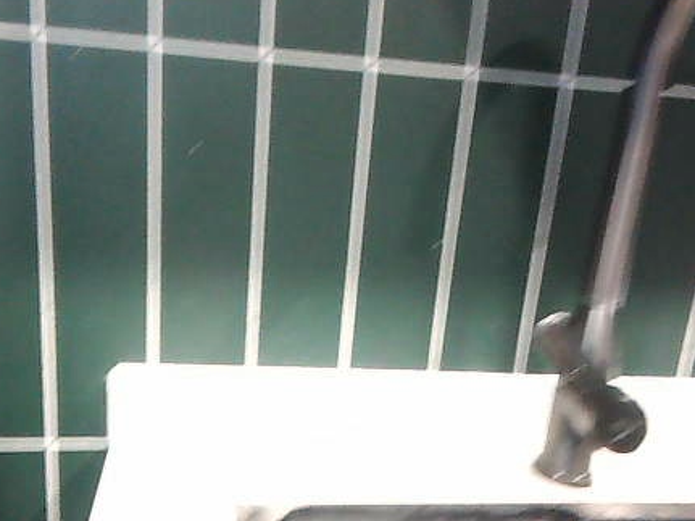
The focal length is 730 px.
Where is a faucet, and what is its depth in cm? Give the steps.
Location: (594, 416)
Endpoints: (572, 485), (653, 35)
Apparent size = sqrt((653 - 572)^2 + (485 - 35)^2) = 457 px
Physical size: about 32.1 cm
Depth = focal length * physical size / apparent size = 730 * 32.1 / 457 = 51.3 cm
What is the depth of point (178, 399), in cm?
58.1
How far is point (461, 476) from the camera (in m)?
0.569
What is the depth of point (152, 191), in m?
0.539
